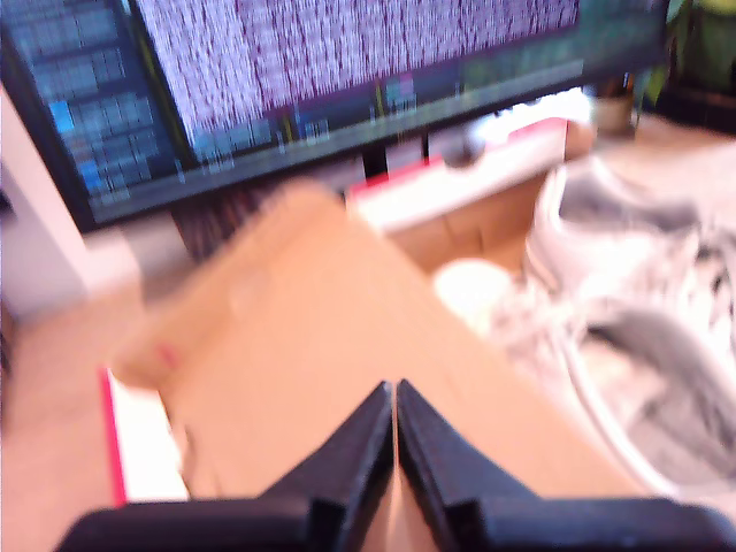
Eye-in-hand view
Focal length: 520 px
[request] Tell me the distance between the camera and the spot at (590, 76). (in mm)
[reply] Estimated at 502 millimetres.
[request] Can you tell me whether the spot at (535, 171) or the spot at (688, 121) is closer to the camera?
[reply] It's the spot at (535, 171).
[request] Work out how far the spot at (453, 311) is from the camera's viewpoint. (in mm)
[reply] Approximately 269 millimetres.
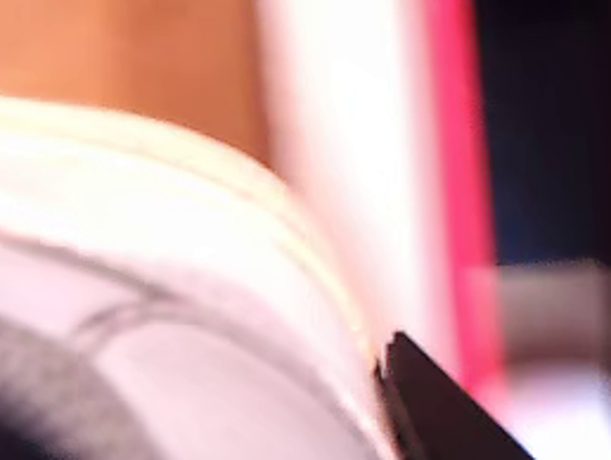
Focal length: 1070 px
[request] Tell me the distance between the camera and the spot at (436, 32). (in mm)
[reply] Estimated at 171 millimetres.
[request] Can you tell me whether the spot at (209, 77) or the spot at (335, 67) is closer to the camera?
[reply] It's the spot at (335, 67).
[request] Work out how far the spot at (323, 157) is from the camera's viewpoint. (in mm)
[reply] Approximately 193 millimetres.
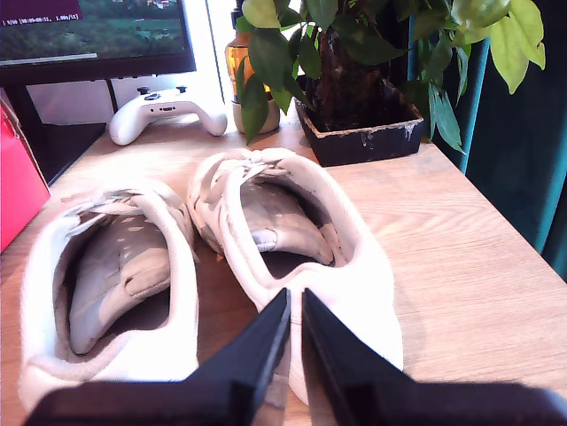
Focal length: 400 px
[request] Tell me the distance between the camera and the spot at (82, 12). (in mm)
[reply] Estimated at 390 millimetres.
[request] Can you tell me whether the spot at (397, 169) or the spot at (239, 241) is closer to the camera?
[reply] It's the spot at (239, 241).
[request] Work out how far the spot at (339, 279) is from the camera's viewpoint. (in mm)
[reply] Approximately 192 millimetres.
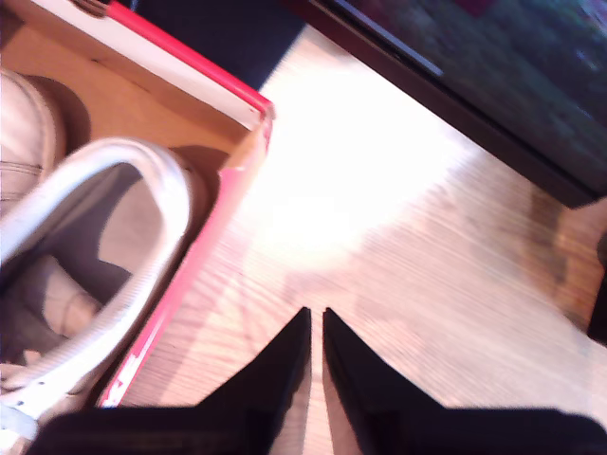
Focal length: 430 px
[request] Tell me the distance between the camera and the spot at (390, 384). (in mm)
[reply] Estimated at 86 millimetres.
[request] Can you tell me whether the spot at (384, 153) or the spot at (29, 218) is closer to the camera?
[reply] It's the spot at (29, 218).
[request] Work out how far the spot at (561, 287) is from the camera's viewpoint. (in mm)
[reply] Approximately 340 millimetres.
